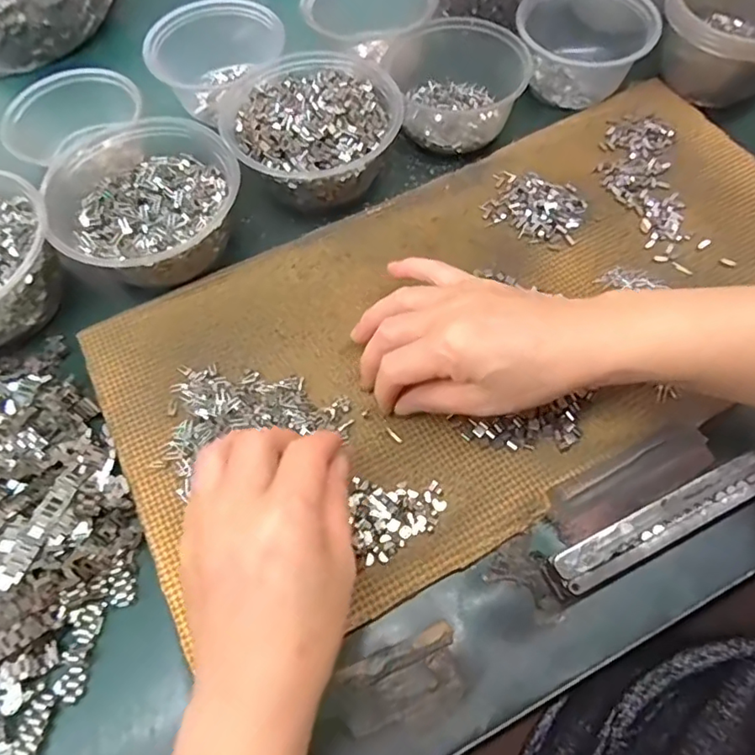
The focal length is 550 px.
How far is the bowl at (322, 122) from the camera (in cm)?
43.9
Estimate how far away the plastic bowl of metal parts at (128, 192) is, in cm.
40.8
